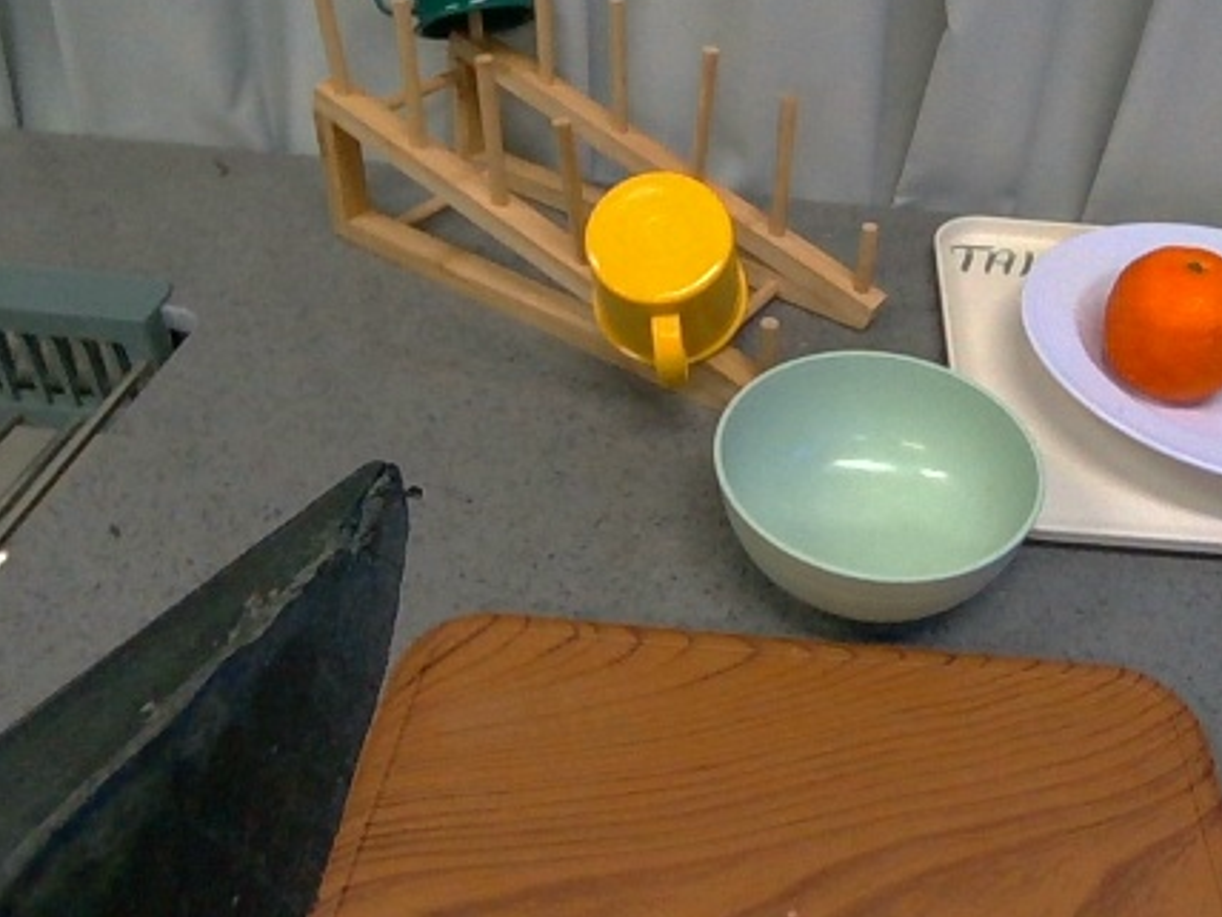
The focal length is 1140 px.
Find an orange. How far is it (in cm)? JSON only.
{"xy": [1180, 321], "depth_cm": 55.8}
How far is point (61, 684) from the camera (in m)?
0.43
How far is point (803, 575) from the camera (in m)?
0.43
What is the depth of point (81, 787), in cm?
6.3
